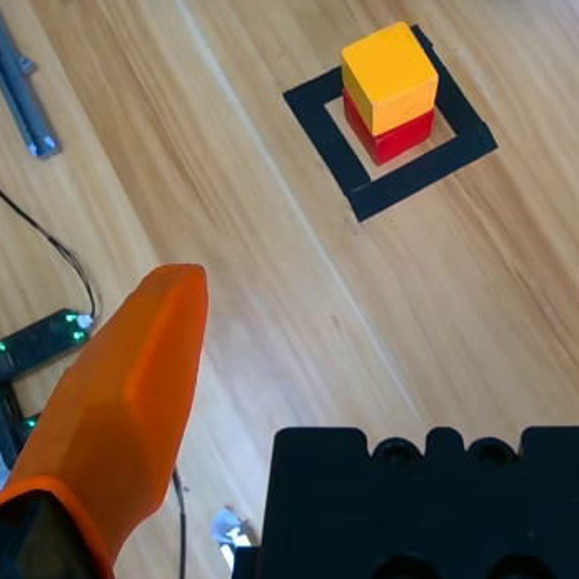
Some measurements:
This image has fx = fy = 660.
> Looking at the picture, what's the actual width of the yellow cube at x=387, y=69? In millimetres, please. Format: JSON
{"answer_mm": 45}
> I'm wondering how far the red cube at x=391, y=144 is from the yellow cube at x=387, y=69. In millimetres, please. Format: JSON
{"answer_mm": 56}
